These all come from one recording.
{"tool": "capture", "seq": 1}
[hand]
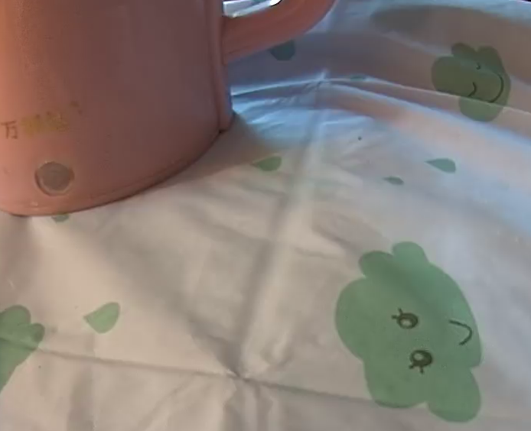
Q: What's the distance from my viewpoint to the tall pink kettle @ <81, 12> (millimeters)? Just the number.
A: 157
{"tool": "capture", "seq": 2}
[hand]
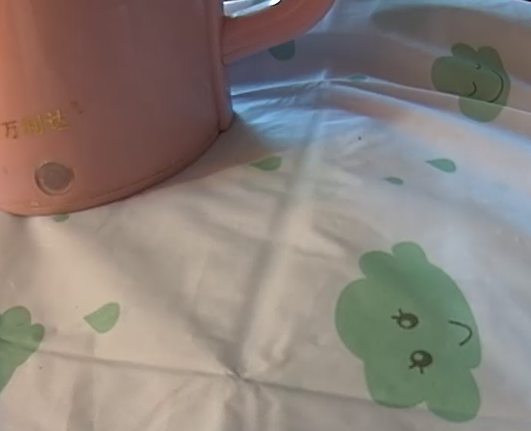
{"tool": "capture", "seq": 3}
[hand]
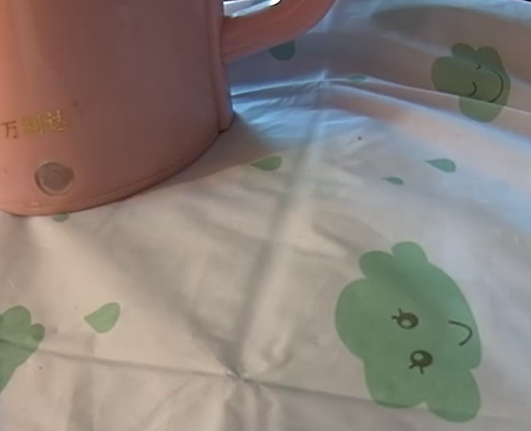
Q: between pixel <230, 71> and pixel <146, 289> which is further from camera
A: pixel <230, 71>
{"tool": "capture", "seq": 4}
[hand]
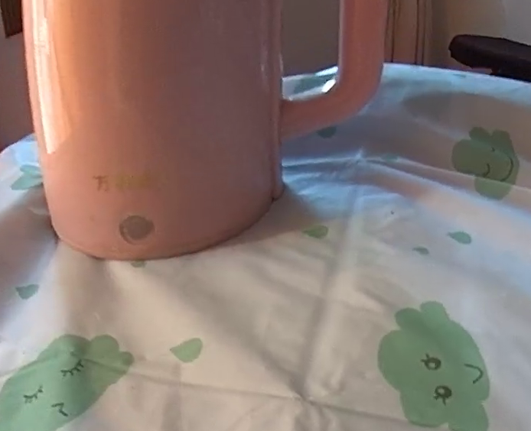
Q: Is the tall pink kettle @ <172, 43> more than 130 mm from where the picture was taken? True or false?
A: true
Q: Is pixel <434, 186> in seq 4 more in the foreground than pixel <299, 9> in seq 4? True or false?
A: true
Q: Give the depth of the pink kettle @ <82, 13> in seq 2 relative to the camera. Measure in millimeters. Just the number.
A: 157
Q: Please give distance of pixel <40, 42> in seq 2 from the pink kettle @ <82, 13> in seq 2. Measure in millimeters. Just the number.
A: 19
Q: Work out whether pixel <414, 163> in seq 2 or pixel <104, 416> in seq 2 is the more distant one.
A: pixel <414, 163> in seq 2
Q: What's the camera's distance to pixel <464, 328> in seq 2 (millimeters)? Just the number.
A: 131
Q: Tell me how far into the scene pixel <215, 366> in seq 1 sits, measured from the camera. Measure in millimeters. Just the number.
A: 127
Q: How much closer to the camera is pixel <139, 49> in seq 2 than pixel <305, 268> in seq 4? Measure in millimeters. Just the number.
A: 43
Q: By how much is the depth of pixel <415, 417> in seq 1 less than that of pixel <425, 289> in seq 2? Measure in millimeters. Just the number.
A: 34
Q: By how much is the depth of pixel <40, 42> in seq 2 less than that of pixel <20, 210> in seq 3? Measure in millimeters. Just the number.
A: 38
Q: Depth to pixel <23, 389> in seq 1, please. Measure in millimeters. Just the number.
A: 127
